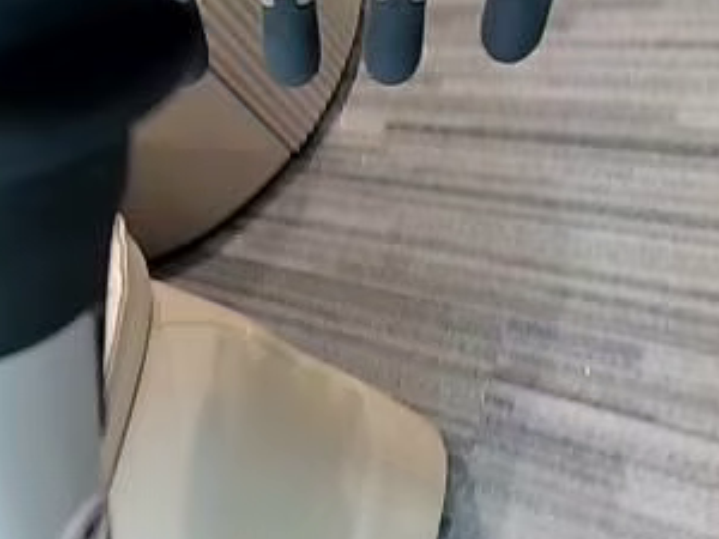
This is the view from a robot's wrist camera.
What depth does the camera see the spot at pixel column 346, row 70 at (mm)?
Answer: 855 mm.
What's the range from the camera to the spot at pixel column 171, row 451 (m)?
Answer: 0.326 m.
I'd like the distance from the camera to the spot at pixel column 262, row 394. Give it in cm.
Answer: 39.2 cm.
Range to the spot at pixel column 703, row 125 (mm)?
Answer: 696 mm.
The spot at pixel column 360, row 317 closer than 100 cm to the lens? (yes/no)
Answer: Yes.
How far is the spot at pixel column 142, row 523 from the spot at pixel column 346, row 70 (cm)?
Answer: 64.1 cm.
